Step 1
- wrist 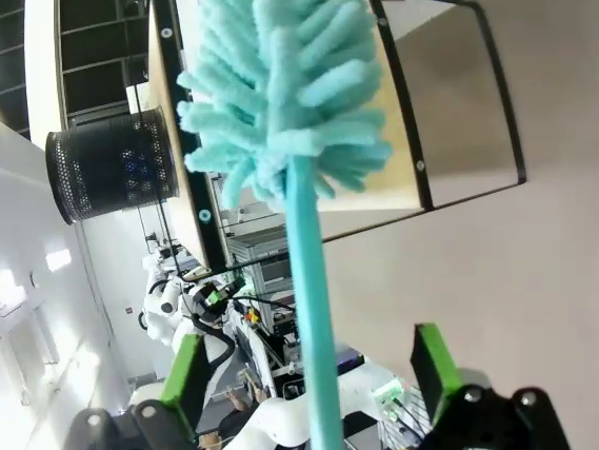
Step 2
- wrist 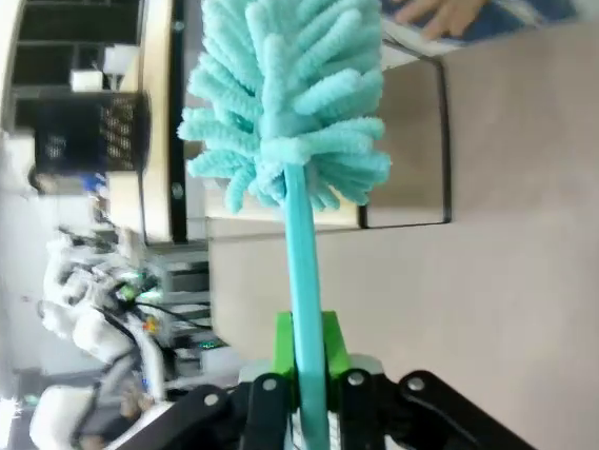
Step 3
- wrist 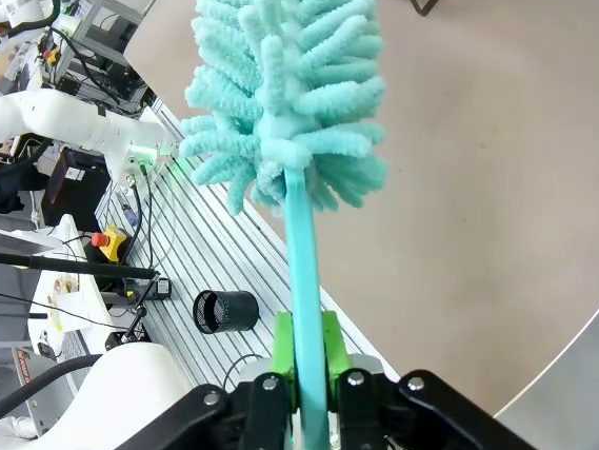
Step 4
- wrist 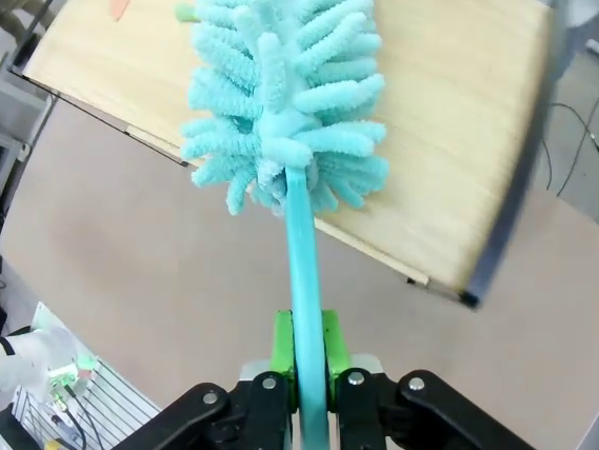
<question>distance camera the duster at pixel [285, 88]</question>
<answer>Roughly 14.7 centimeters</answer>
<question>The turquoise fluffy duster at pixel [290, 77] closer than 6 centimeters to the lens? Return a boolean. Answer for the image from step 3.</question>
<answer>False</answer>
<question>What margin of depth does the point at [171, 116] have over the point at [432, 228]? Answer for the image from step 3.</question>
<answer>Roughly 56.1 centimeters</answer>
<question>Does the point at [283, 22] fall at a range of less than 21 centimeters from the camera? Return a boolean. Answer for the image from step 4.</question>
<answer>True</answer>
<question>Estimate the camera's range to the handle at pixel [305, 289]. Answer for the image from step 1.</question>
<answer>Roughly 13.1 centimeters</answer>
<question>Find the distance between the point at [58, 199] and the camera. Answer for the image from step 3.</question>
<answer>Roughly 200.0 centimeters</answer>
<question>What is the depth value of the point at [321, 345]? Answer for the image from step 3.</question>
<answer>Roughly 13.0 centimeters</answer>
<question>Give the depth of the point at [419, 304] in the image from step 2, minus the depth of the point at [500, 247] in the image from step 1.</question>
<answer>8.0 centimeters</answer>
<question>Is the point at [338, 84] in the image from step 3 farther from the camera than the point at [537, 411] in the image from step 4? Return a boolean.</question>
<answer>False</answer>
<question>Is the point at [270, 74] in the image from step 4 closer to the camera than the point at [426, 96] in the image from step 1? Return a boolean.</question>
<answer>True</answer>
